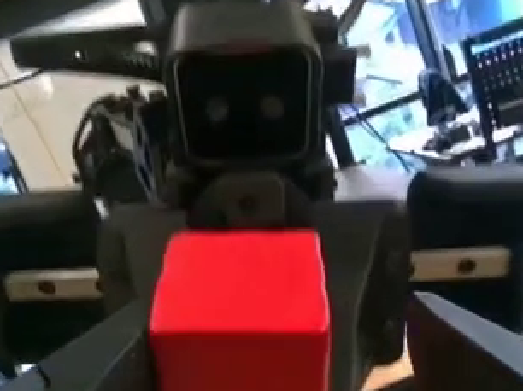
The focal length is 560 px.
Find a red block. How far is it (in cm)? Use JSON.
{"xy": [238, 325], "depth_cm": 9.1}
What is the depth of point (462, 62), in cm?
221.4
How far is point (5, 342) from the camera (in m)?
0.199
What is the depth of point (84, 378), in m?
0.072
